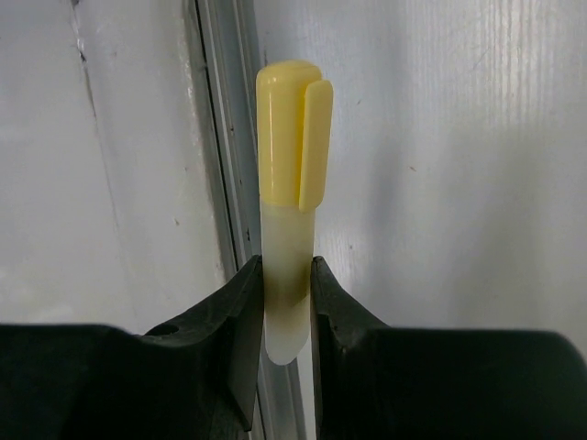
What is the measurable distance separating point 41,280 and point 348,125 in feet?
1.61

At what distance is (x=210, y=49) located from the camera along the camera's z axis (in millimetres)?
302

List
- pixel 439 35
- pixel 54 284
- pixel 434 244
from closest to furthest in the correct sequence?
pixel 439 35
pixel 434 244
pixel 54 284

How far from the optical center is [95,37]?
35.2 centimetres

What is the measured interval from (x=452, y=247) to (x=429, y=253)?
0.02 metres

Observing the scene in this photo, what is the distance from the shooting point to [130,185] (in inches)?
14.58

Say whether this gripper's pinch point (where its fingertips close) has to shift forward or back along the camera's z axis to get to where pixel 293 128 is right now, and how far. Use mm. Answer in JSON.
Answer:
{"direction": "back", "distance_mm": 46}

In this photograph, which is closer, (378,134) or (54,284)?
(378,134)

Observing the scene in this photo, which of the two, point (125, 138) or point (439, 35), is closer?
point (439, 35)

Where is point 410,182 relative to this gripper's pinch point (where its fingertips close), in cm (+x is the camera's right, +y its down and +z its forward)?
(8.0, -4.2, 9.5)

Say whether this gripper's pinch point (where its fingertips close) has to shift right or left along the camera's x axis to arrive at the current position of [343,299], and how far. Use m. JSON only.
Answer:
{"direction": "right", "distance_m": 0.017}

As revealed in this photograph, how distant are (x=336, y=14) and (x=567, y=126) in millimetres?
160

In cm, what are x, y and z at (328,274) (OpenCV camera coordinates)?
(0.9, 1.9, 11.8)

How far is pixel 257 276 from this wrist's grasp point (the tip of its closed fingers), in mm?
31

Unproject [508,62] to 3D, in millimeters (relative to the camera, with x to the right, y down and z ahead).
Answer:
(119, -89, 205)

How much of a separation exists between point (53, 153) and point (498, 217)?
1.553ft

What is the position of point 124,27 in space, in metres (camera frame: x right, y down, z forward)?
(-0.165, -0.176, 0.331)

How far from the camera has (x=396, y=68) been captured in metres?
0.23

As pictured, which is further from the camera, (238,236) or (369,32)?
(238,236)

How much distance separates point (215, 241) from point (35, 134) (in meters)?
0.30

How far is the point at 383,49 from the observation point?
0.770 ft

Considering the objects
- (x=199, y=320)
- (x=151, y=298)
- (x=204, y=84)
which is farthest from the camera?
(x=151, y=298)

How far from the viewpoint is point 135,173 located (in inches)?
14.31

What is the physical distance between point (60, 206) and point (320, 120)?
1.500ft

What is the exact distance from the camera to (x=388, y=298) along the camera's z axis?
0.879 ft

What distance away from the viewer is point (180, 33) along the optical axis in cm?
30.1

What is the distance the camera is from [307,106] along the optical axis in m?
0.10
